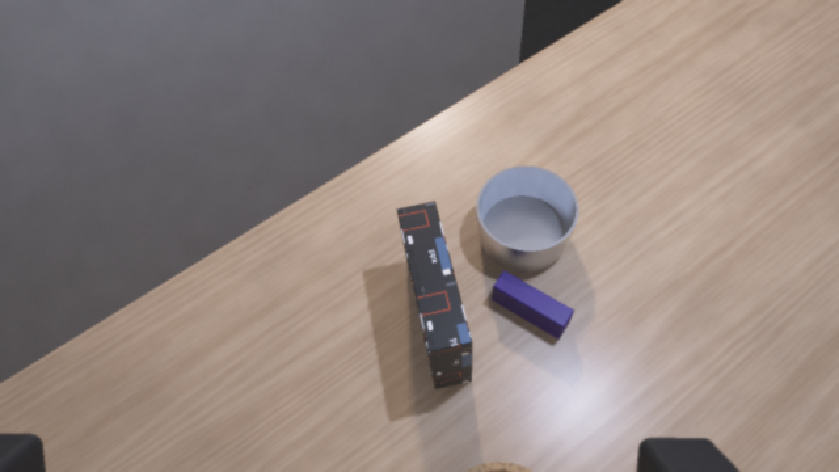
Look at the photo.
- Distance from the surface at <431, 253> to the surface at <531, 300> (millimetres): 85
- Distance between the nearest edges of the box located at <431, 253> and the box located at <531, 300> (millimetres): 28
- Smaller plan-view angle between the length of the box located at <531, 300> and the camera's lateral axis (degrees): 35
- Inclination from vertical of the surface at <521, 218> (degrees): 90
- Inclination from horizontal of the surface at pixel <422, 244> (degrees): 0
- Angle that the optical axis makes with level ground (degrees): 60
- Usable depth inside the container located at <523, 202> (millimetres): 33
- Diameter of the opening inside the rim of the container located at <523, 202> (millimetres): 68
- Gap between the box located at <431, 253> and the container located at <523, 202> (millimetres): 30
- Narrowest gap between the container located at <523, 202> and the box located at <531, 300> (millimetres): 10
